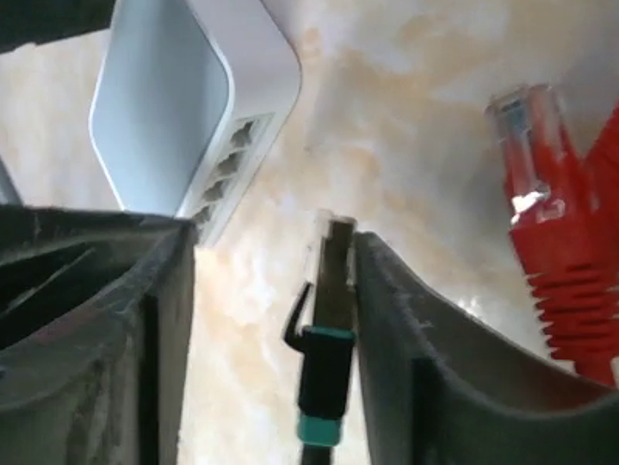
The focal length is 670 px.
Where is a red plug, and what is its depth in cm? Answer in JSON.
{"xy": [562, 237], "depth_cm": 10.1}
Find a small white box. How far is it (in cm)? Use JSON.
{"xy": [197, 87], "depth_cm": 18.8}
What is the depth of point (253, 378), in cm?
24.5
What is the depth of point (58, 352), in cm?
8.2
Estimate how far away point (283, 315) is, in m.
0.22
